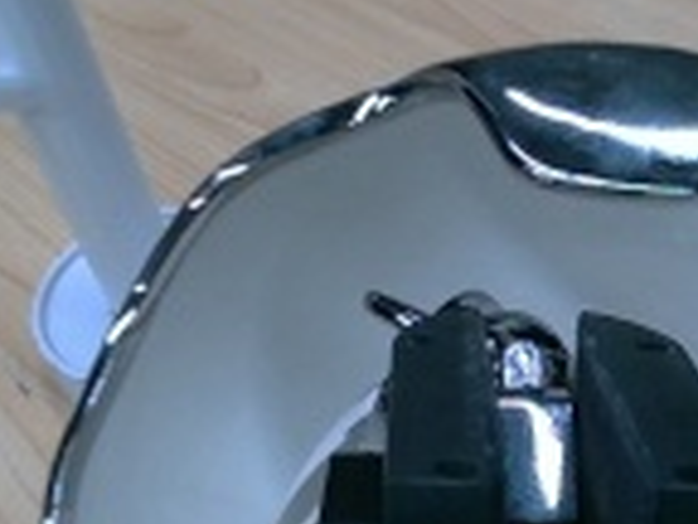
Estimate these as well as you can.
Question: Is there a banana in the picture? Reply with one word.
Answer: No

Question: Could you figure out which of the spot at (264, 439) and the spot at (36, 361) is farther away?
Answer: the spot at (36, 361)

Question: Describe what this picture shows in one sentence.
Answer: Two black gripper fingers are on either side of a shiny metal part, over a pale grey surface with a wavy chrome rim, with a whitish post and a light wood-grain surface behind it.

Question: Tell me how far into the scene the spot at (593, 70) sits, measured from the camera.
Answer: 5.1 inches

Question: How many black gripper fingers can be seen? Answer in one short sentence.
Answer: There are two black gripper fingers.

Question: Out of the spot at (482, 114) and the white pegged stand @ (21, 55), which one is the farther away?
Answer: the white pegged stand @ (21, 55)

